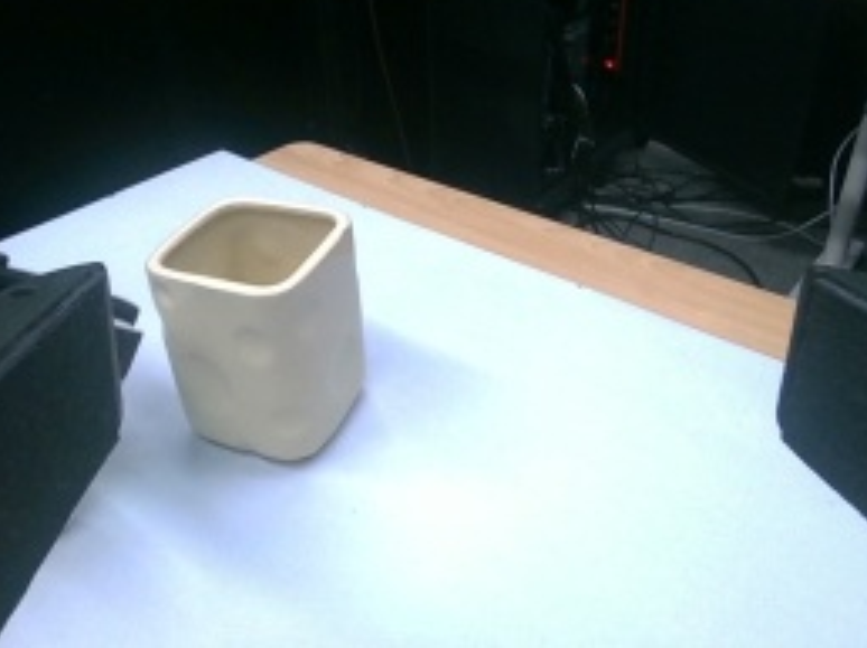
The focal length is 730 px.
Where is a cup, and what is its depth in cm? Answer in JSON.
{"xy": [263, 330], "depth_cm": 31.9}
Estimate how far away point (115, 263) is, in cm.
55.7
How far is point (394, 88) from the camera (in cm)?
168.1
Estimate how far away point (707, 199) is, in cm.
202.5
